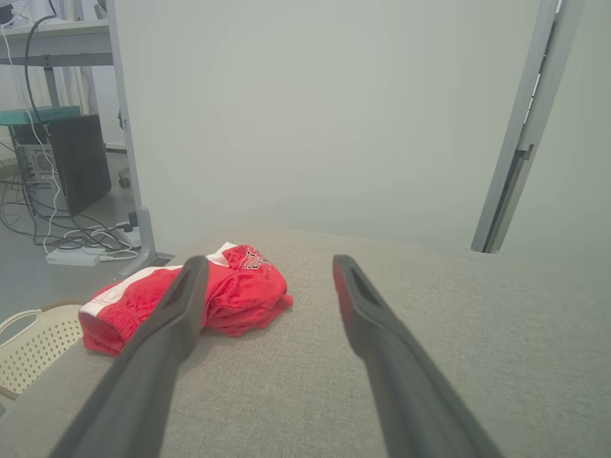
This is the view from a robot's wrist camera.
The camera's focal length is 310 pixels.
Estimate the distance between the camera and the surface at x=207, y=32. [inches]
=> 29.5 inches
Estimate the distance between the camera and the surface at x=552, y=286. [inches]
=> 15.7 inches
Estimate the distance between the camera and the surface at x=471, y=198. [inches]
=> 30.5 inches
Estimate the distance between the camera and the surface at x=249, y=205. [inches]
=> 35.3 inches
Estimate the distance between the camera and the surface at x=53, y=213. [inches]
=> 57.5 inches
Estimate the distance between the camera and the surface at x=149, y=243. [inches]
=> 40.0 inches
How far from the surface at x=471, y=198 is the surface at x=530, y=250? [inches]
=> 7.9 inches
